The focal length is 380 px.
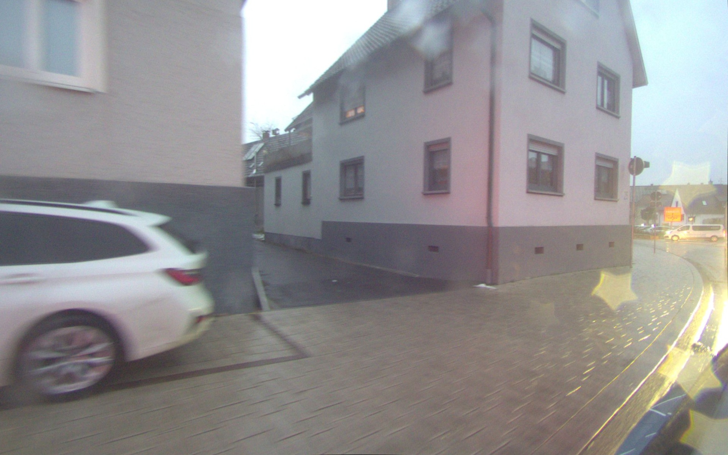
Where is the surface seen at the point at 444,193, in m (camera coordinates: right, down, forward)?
(2.31, -0.76, 10.11)

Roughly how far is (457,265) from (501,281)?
50.5 inches

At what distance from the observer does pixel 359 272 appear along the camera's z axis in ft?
33.8

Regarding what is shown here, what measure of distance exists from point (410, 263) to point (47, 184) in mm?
8573

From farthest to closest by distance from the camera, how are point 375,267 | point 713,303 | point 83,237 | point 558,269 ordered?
point 375,267 > point 558,269 > point 713,303 > point 83,237

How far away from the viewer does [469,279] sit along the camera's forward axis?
921 centimetres

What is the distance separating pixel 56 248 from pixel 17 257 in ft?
0.73

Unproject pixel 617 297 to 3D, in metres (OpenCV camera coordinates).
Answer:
(5.16, 1.42, 7.52)

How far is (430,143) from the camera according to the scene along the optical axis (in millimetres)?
10627

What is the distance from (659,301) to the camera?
24.0 ft

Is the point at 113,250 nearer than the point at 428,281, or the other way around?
the point at 113,250

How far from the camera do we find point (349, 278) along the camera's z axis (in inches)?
357

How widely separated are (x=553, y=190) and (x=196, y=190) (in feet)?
28.9

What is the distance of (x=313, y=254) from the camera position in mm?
14957

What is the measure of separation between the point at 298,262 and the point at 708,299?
10.1 m

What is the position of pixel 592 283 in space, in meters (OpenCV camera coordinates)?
(5.53, 1.37, 8.92)

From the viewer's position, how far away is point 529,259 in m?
9.34

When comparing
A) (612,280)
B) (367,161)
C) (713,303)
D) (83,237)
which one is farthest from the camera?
(367,161)

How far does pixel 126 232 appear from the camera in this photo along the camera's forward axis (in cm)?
314

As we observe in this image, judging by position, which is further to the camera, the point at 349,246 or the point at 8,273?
the point at 349,246

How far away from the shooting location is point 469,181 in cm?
941

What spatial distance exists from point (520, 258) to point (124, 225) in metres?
8.37

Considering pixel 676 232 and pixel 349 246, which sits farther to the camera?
pixel 676 232
